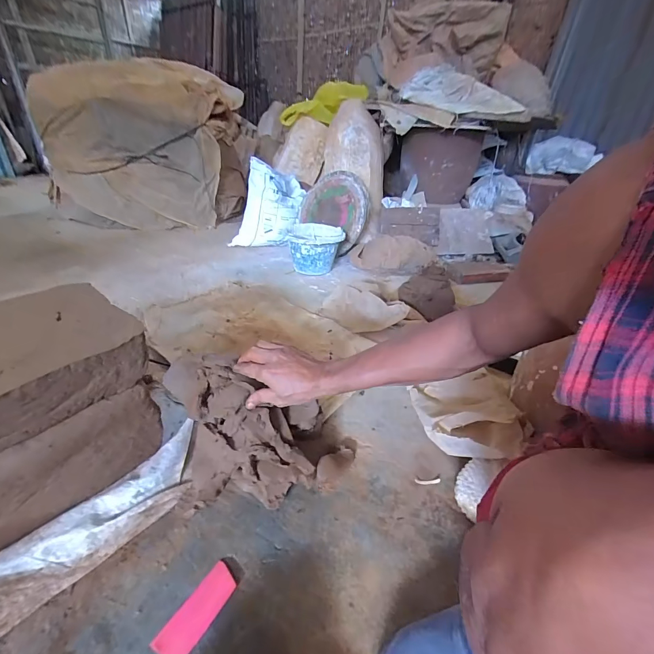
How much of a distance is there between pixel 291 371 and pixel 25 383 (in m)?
0.33

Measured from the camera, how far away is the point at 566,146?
1.65 metres

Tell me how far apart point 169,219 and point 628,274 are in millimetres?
2071

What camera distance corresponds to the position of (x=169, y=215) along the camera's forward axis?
1.87m

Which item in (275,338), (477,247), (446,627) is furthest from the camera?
(477,247)

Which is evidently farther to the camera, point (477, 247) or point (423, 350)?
point (477, 247)

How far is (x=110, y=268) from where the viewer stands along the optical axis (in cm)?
131.7

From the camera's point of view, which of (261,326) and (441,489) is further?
(261,326)

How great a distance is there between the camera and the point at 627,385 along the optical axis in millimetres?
162

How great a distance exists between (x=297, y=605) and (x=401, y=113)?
1.79 metres

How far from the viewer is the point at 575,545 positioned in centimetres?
11.8

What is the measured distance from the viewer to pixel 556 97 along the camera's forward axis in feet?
5.91

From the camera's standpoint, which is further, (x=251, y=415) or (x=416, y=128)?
(x=416, y=128)

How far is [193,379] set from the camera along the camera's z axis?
595 mm

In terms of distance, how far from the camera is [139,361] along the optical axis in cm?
51.6

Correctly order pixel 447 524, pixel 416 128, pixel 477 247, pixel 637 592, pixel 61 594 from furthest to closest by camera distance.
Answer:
pixel 477 247, pixel 416 128, pixel 447 524, pixel 61 594, pixel 637 592

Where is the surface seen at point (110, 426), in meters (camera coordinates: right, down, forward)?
(-0.339, 0.155, 0.528)

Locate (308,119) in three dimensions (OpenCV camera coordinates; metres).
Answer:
(-0.099, -1.130, 1.841)

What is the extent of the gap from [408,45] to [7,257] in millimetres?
2142

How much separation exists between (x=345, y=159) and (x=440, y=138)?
433 millimetres

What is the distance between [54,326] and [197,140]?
1.76 metres

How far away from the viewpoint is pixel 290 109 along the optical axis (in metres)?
1.83

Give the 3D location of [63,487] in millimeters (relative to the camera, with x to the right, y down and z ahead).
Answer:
(-398, 242, 509)
